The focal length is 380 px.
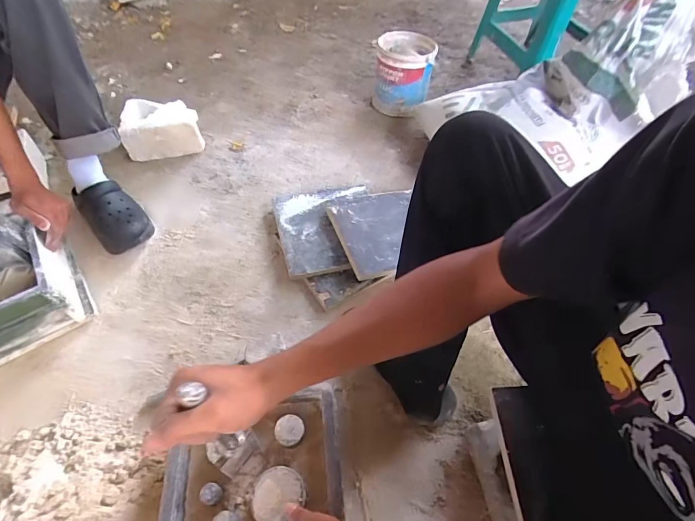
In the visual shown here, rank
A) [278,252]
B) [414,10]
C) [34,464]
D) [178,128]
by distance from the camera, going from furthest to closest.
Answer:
[414,10], [178,128], [278,252], [34,464]

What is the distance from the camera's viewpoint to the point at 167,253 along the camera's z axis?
0.867m

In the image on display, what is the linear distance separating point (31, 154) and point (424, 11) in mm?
1613

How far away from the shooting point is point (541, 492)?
48.3cm

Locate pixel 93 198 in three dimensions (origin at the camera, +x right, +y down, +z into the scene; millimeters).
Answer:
(-542, -132, 810)

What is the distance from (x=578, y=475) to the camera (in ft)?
1.586

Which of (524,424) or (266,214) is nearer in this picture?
(524,424)

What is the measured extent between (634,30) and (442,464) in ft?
2.988

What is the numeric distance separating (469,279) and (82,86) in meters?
0.770

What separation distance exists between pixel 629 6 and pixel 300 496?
3.431 feet

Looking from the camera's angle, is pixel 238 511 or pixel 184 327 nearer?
pixel 238 511

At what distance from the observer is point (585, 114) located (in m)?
0.895

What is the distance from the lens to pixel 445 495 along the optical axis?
0.629 meters

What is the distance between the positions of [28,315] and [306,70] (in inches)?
43.51

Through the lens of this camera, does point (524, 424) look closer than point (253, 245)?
Yes

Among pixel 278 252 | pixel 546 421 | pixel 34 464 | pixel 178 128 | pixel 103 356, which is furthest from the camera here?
pixel 178 128

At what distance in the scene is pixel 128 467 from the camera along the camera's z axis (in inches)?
24.27

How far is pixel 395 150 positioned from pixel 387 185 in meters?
0.124

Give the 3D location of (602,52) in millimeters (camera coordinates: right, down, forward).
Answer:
(529, -433, 791)

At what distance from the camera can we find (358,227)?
88.4 cm

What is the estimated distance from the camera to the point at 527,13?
1561mm

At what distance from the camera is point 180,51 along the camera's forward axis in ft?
4.460

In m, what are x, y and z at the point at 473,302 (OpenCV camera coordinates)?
(0.131, 0.044, 0.395)
